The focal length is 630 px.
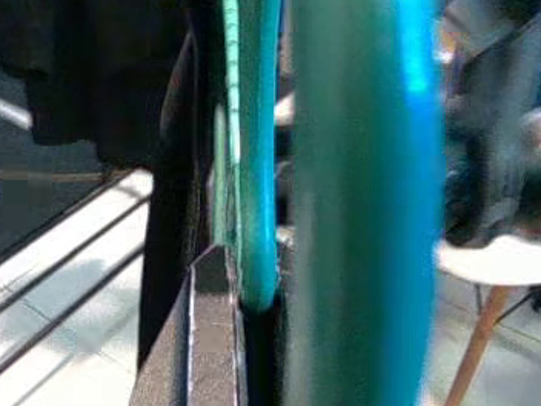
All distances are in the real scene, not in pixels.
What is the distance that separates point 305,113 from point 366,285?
0.017 metres

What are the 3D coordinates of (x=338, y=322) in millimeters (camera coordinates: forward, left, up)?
(62, -6, -11)

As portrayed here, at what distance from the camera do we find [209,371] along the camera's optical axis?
0.236 feet

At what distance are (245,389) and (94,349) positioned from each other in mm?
1165

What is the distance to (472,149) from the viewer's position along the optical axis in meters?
0.280

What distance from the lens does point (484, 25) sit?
0.799 ft

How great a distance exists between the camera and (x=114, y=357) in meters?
1.147

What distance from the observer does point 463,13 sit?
9.51 inches

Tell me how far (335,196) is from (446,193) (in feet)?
0.787

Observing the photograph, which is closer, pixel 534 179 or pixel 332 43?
pixel 332 43

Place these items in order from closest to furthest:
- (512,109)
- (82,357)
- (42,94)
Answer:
(512,109) < (42,94) < (82,357)

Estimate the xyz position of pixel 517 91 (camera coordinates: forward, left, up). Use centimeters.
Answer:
(26.3, -10.0, 4.6)

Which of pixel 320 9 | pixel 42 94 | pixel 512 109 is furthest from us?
pixel 42 94

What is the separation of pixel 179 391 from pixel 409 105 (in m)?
0.040

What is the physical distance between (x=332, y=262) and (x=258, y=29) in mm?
32

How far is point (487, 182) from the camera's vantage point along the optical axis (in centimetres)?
28.0

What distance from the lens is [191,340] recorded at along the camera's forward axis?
0.249ft

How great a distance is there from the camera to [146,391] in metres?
0.073

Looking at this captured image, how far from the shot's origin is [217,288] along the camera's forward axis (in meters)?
0.082

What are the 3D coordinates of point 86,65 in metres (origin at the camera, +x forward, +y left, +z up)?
(0.850, 0.259, 0.194)

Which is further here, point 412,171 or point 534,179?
point 534,179

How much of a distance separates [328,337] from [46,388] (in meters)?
1.146

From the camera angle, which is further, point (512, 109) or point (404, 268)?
point (512, 109)
